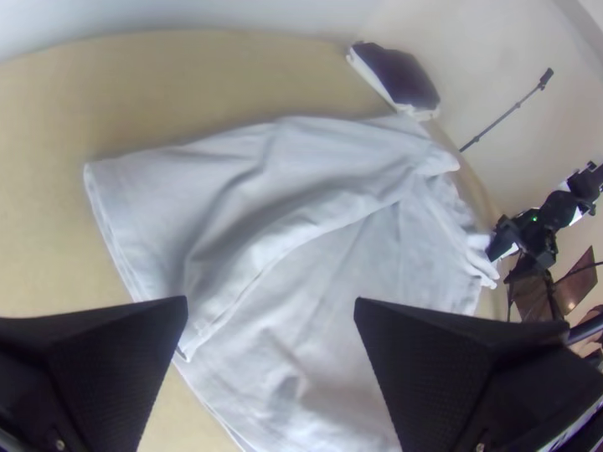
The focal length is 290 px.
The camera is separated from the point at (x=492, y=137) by 1.239 m.
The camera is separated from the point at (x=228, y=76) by 0.325 m.
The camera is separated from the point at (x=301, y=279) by 0.233 m.
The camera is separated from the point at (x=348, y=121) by 0.357 m.
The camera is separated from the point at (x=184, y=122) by 0.249 m.
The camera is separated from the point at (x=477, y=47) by 1.293 m.
